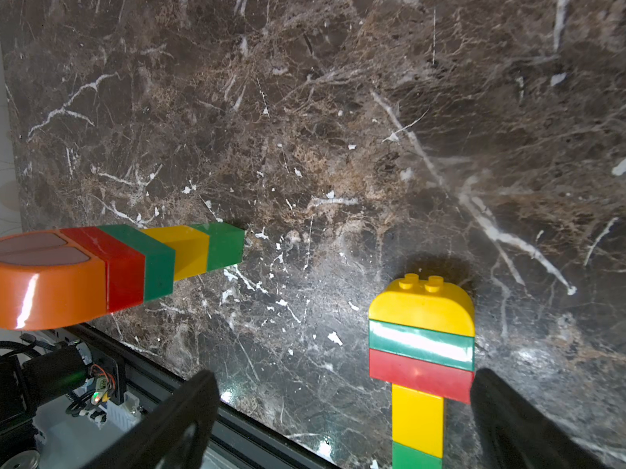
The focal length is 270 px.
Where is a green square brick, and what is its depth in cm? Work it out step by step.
Pixel: (159, 254)
Edges: (128, 225), (170, 294)
Size in the image = √((170 - 128)² + (294 - 225)²) = 81 px
Actual size ≈ 5.6 cm
Depth = focal length · actual size / size in the image = 270 · 5.6 / 81 = 18.7 cm
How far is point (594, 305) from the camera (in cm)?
14.9
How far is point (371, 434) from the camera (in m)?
0.222
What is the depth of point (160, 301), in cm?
33.4
